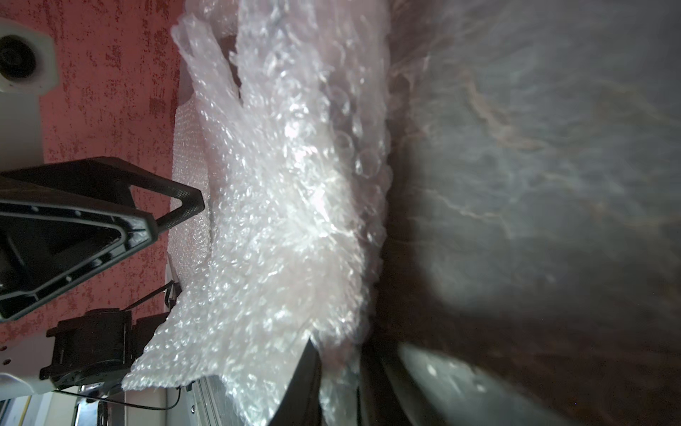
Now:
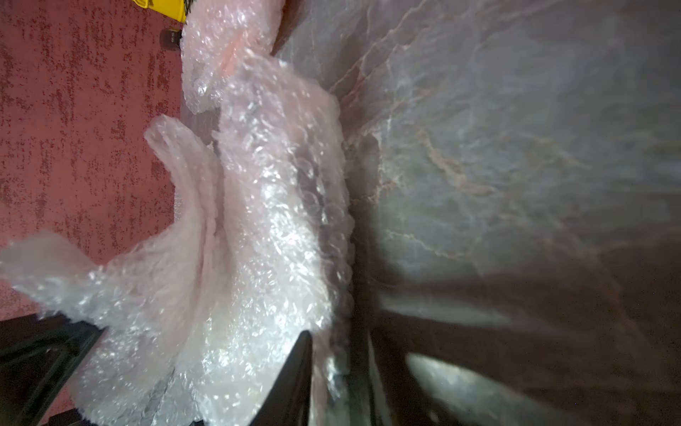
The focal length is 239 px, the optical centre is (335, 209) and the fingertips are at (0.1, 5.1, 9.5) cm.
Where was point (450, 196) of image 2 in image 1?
[489, 150]
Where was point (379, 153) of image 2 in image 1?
[409, 98]
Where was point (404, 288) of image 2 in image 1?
[417, 246]
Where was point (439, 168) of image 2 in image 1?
[480, 117]
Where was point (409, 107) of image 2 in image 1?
[454, 43]
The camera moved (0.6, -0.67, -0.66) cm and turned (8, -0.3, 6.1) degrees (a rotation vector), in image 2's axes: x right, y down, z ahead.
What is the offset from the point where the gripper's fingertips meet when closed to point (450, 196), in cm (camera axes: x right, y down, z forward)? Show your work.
In image 1: (489, 150)
Lens distortion: small
With the camera's turn undone = (489, 150) rotated by (-8, 0.3, -6.1) degrees = (481, 169)
Parallax in x = 481 - 450 = 31 px
Pixels from centre = 481 - 335 = 146 px
Depth = (focal length * move right - pixels from centre * move ahead) / parallax = (239 * 0.6 - 146 * (-0.66)) / 31 = (143.4 - (-96.36)) / 31 = 239.76 / 31 = 7.7 cm
Right of the camera = (x - centre x) * depth / focal length = (450 - 335) * 7.7 / 239 = 3.7 cm
Down from the camera = (y - centre y) * depth / focal length = (196 - 209) * 7.7 / 239 = -0.4 cm
From the fingertips = (right, down, depth) - fingertips = (3.7, -0.4, 7.7) - (0.1, 5.1, 9.5) = (3.6, -5.5, -1.8) cm
Is that point where the fingertips would close? no
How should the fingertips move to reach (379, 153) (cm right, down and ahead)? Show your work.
In image 1: (409, 98)
Lens distortion: small, but non-square pixels can throw off triangulation
Depth by eye ≈ 9.7 cm
Right of the camera ≈ 1.8 cm
Down from the camera ≈ -2.1 cm
From the fingertips = (right, down, depth) - fingertips = (1.8, -2.1, 9.7) - (0.1, 5.1, 9.5) = (1.7, -7.2, 0.2) cm
Is that point where the fingertips would close? no
